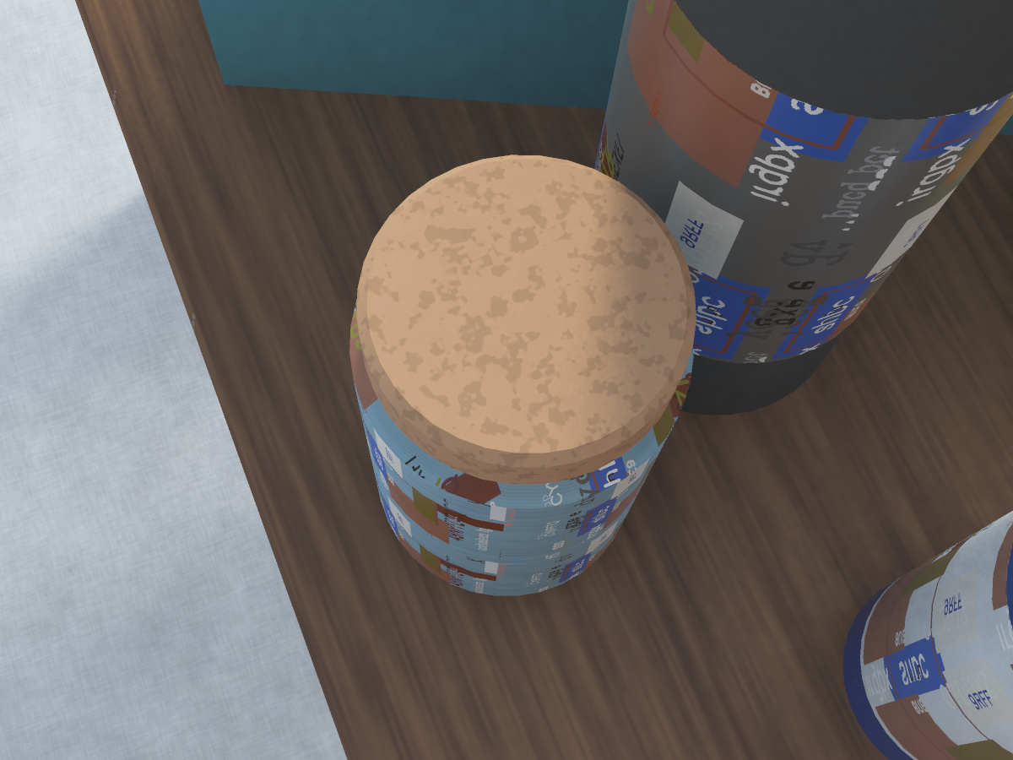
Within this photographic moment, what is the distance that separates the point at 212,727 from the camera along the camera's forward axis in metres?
1.182

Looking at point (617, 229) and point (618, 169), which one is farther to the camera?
point (618, 169)

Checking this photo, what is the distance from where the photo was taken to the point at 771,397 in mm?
337

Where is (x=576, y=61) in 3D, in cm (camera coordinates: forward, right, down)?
(35.2, 2.0, -8.9)

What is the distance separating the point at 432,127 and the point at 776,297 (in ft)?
0.464

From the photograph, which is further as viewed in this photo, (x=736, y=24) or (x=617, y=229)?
(x=617, y=229)

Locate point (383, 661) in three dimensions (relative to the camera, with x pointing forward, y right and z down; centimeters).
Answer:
(31.6, -3.1, 7.1)

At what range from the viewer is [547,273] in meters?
0.227

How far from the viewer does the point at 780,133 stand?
21.1 cm

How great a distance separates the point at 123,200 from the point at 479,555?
3.907 ft

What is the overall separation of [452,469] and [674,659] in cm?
11.6

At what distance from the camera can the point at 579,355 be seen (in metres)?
0.222

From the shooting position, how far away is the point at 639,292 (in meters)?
0.227

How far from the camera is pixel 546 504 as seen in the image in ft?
0.764

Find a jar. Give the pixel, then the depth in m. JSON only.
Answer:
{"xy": [518, 366], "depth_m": 0.221}

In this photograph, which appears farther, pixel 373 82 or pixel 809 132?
pixel 373 82

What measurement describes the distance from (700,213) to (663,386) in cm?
4.4

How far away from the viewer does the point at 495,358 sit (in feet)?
0.726
